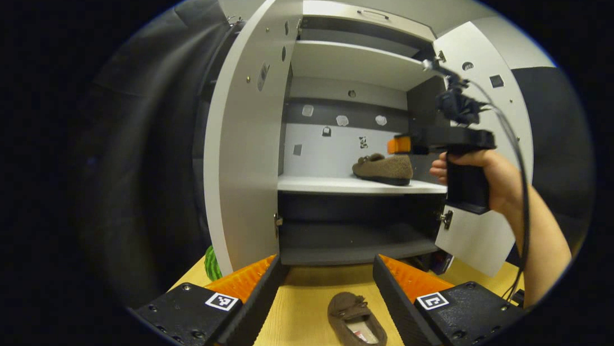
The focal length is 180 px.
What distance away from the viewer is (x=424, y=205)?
0.489 metres

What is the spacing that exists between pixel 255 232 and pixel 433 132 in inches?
10.77

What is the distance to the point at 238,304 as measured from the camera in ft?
0.207

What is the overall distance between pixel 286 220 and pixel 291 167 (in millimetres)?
222

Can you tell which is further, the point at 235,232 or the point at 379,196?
the point at 379,196

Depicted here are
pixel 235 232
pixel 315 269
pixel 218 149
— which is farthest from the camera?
pixel 315 269

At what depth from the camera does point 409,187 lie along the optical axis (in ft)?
1.224

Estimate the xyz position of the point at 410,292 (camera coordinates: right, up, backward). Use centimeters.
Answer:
(5.9, -8.1, -7.0)

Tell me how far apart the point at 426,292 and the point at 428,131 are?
0.698 ft

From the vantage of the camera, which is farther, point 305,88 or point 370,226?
point 305,88

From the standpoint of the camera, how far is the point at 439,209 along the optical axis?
40.5 centimetres

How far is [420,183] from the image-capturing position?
47.0 cm

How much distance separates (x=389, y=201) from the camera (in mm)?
635

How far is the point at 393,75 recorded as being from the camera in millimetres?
510

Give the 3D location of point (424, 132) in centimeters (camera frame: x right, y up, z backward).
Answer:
(15.5, 6.3, -19.7)

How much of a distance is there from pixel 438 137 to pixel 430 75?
0.489m

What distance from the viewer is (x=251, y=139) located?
0.194 meters

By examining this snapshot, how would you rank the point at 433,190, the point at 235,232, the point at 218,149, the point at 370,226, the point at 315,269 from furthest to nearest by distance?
the point at 370,226
the point at 315,269
the point at 433,190
the point at 235,232
the point at 218,149

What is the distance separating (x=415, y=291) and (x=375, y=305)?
14.51 inches

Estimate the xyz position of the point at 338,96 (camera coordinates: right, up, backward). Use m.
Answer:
(0.115, 0.342, -0.635)

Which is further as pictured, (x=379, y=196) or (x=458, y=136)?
(x=379, y=196)

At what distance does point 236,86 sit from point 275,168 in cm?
23.4

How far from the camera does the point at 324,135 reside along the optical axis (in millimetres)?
656
